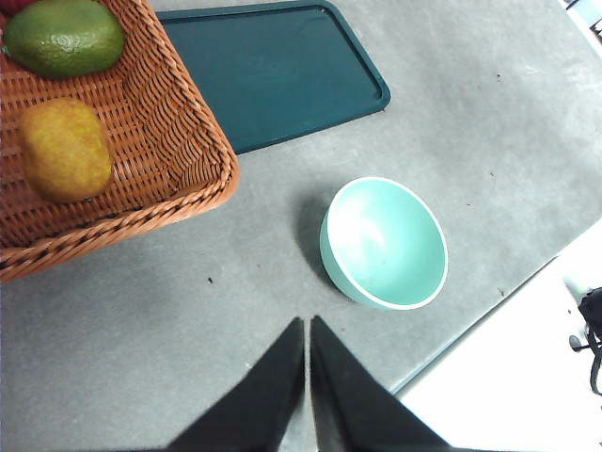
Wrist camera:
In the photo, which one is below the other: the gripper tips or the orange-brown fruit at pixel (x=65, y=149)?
In the photo, the gripper tips are below the orange-brown fruit at pixel (x=65, y=149).

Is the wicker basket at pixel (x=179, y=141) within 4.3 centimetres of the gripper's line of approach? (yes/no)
No

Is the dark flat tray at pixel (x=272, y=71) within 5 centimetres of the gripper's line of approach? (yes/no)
No

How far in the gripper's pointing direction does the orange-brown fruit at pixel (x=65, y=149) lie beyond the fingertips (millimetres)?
Looks like 173 millimetres.

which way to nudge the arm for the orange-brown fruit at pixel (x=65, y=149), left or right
Left!

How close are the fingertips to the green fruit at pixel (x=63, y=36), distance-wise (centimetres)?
30.6 centimetres from the fingertips.

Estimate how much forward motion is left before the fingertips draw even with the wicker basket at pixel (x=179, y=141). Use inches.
9.4 inches more.

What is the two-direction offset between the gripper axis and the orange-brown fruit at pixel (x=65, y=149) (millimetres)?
You'd move 158 millimetres to the left and 21 millimetres up.

